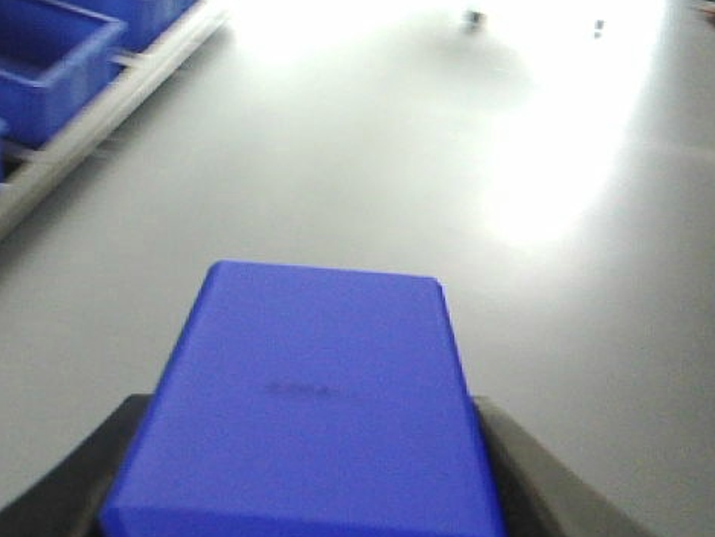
- Can you see whether the spot at pixel (x=473, y=470) or the spot at pixel (x=546, y=112) is farther from the camera?
= spot at pixel (x=546, y=112)
- Is the bright blue block @ (x=314, y=395) less than 0.24 ft from the camera? It may not be in the frame, in which case answer none.
= No.
- The spot at pixel (x=605, y=54) vs the spot at pixel (x=148, y=496), which is nearer the lens?
= spot at pixel (x=148, y=496)
